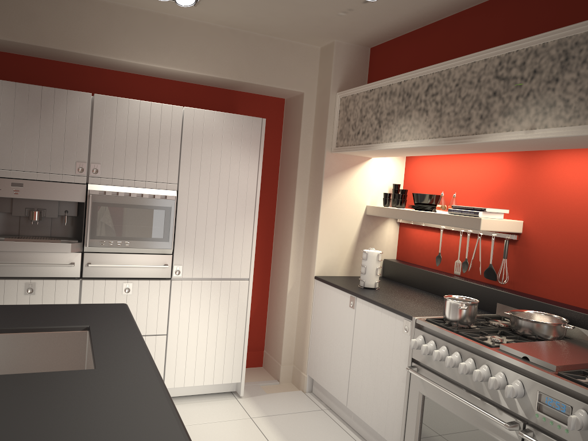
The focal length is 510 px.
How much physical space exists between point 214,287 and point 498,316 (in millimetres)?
2056

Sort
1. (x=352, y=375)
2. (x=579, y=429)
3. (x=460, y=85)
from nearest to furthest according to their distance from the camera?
1. (x=579, y=429)
2. (x=460, y=85)
3. (x=352, y=375)

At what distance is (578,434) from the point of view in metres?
2.10

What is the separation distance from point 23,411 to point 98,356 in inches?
19.0

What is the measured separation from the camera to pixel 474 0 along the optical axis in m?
3.19

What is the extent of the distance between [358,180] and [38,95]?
2.55 metres

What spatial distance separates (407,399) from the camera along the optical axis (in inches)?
123

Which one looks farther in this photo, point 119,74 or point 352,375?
point 119,74

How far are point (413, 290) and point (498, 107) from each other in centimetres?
178

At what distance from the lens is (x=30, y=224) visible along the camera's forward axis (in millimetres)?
3589

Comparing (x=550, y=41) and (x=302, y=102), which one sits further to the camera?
(x=302, y=102)

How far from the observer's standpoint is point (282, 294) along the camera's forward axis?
15.3 ft

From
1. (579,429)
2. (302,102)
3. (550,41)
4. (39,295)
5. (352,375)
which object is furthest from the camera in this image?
(302,102)

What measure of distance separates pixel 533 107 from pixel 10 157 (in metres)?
3.14

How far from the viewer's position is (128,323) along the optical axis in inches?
94.3

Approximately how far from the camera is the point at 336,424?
3824 mm

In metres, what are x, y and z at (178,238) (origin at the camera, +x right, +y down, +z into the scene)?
(-0.87, 0.15, 3.82)

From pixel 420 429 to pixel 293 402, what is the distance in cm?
138

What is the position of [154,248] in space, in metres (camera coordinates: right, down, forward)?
(-1.02, 0.23, 3.73)

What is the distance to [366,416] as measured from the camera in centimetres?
353

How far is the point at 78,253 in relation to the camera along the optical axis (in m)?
3.55

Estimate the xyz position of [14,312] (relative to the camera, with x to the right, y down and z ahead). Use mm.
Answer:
(-1325, 451, 2415)

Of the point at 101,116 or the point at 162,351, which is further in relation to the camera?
the point at 162,351
